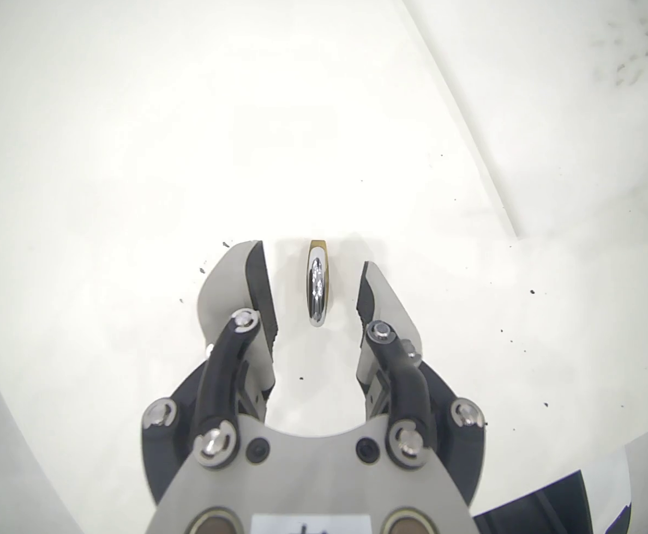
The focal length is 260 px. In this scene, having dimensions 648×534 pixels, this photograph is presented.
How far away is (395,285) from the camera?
0.171 meters

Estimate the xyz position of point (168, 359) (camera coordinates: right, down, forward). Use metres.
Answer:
(-0.109, 0.065, 0.176)

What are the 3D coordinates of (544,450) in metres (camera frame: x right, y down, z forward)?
(0.165, 0.138, 0.181)

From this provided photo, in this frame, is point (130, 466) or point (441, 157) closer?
point (441, 157)

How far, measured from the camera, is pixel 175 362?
17.6cm

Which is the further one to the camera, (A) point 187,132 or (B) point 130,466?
(B) point 130,466

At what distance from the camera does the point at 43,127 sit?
0.534ft

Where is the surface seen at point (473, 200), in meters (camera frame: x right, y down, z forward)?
(0.094, -0.042, 0.165)

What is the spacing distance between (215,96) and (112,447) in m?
0.267

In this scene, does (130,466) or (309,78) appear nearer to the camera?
(309,78)

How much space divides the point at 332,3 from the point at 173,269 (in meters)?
0.198

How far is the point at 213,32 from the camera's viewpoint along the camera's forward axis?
0.158 metres

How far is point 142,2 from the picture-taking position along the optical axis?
0.156 meters

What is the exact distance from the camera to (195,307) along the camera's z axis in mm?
173

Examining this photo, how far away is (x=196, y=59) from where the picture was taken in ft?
0.522

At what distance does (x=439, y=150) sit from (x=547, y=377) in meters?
0.174

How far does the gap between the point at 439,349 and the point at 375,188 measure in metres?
0.115

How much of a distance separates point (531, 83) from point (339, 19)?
127mm

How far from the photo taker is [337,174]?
0.540 feet

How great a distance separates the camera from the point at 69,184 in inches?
6.55

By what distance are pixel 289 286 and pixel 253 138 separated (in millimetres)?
97
